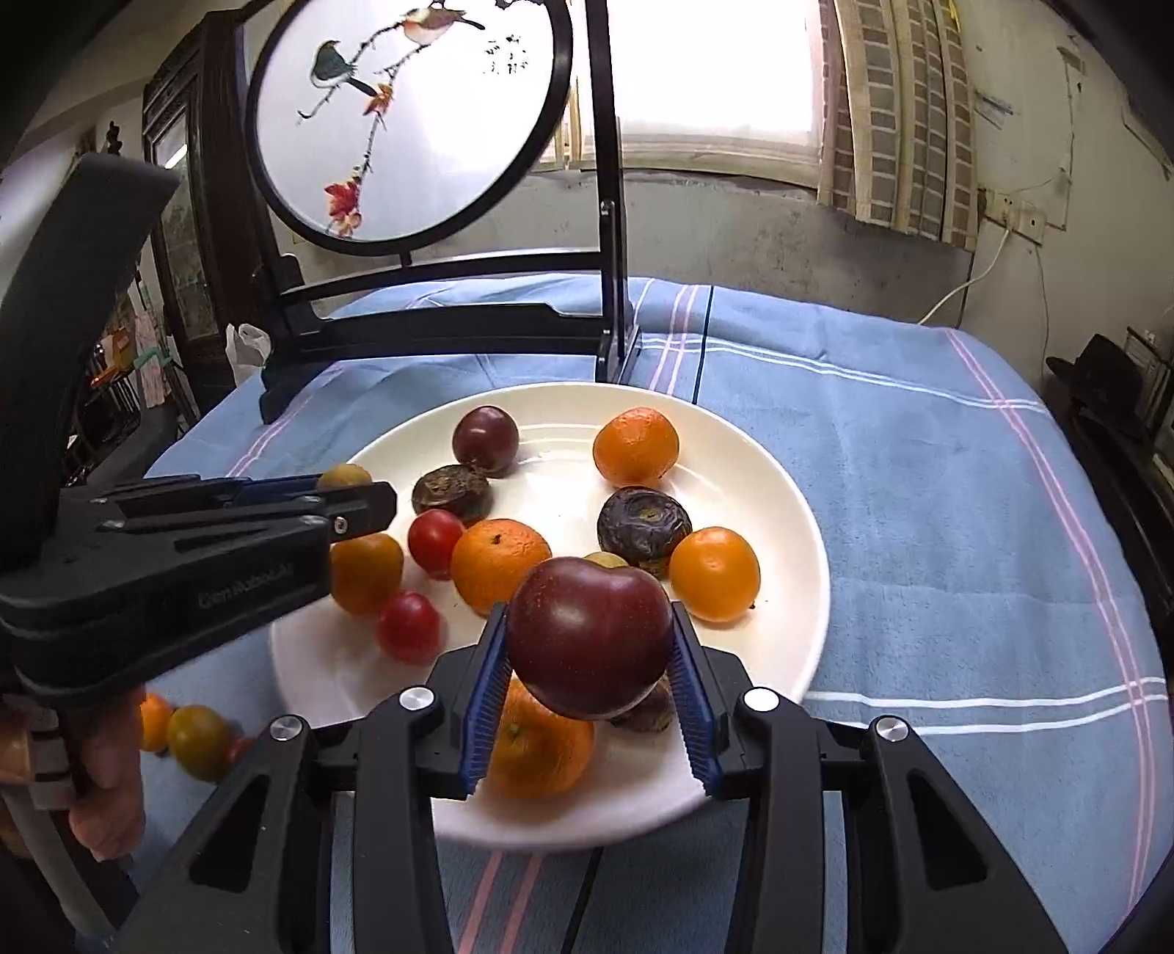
What's the distance from my viewpoint to the orange at (495, 555) (m)? No need to be exact. 0.18 m
What's the distance from my viewpoint to the red fruit at (588, 634) (m)? No need to be exact. 0.09 m
What's the distance from my viewpoint to the red tomato at (434, 531) (m)? No need to be exact. 0.20 m
